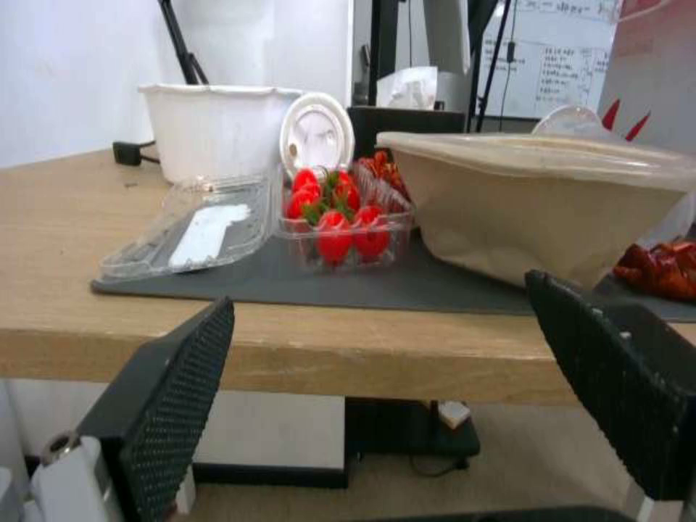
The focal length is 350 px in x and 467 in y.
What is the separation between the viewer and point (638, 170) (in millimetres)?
158

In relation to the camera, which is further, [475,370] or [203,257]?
[203,257]

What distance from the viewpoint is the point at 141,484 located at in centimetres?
7.1

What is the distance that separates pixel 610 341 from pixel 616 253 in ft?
0.470

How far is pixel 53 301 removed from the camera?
0.205m

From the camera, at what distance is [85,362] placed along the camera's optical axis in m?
0.184

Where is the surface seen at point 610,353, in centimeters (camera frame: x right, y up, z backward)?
(6.1, -1.5, -8.2)

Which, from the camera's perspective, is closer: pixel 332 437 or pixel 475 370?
pixel 475 370

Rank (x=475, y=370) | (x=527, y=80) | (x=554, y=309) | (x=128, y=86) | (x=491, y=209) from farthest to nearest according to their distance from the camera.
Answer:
(x=527, y=80), (x=128, y=86), (x=491, y=209), (x=475, y=370), (x=554, y=309)

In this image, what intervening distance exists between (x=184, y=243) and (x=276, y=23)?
0.585m

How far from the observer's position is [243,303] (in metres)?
0.208

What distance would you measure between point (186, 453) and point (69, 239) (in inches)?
11.20

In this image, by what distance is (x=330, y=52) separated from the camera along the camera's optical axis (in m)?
0.723

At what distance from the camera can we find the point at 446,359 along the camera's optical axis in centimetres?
17.7

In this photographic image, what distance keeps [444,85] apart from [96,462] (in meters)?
2.809

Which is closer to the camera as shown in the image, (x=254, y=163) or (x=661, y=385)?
(x=661, y=385)

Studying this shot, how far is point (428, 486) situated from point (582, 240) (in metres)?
1.012

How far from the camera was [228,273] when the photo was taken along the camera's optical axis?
0.235 m

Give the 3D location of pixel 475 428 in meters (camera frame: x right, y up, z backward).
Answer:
(0.448, -0.429, -1.261)

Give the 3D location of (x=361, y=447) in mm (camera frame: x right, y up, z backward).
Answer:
(36, -413, -1080)

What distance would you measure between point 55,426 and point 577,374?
1304 mm

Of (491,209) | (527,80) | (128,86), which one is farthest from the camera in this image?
(527,80)

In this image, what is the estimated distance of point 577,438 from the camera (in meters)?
1.237
